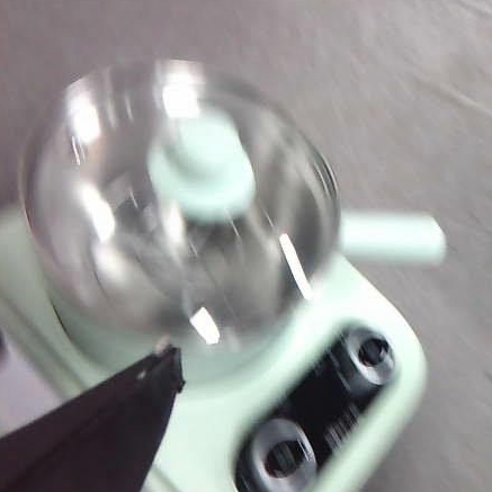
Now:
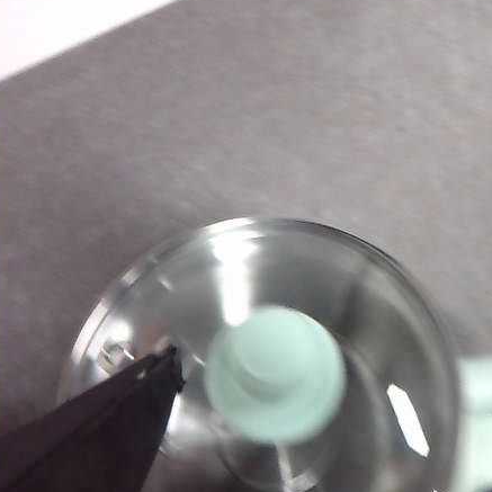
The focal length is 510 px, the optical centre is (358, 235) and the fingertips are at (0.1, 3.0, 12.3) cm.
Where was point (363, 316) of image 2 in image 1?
[272, 180]
